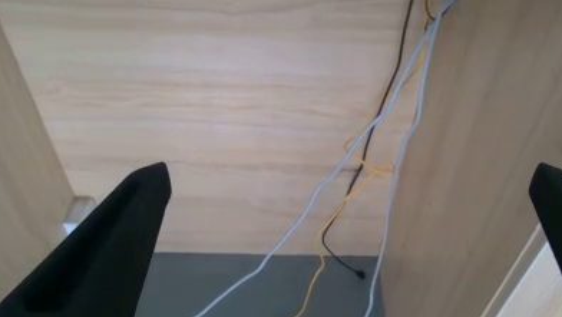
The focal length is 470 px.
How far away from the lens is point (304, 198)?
1138 millimetres

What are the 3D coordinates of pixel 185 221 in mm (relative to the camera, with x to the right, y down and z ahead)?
(-234, 160, 1223)

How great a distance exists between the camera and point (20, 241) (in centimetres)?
94.6

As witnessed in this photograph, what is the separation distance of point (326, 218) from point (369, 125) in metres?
0.297

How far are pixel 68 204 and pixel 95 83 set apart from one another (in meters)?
0.315

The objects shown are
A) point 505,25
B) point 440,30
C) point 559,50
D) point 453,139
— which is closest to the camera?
point 559,50

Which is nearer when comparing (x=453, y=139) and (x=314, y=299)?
(x=453, y=139)

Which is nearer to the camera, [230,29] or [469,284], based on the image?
[469,284]

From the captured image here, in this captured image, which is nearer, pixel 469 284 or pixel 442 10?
pixel 469 284

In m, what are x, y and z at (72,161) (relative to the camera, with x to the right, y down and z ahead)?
(-0.453, 0.010, 1.107)

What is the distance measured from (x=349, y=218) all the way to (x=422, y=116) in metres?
0.374

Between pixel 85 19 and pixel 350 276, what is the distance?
82.0cm

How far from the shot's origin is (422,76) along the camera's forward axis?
2.915ft

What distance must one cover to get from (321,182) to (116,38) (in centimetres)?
50.6

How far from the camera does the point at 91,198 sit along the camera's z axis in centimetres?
118.0

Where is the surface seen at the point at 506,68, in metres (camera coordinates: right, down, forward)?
(0.269, -0.107, 0.567)

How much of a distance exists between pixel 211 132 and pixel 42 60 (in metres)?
0.329

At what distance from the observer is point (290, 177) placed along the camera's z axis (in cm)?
109.7

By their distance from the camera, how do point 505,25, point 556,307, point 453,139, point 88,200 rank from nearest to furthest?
1. point 556,307
2. point 505,25
3. point 453,139
4. point 88,200

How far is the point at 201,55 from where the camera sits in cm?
91.5

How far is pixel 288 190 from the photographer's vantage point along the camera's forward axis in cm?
112.3

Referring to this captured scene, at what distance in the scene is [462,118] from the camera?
2.286 feet

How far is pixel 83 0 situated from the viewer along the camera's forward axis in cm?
86.5
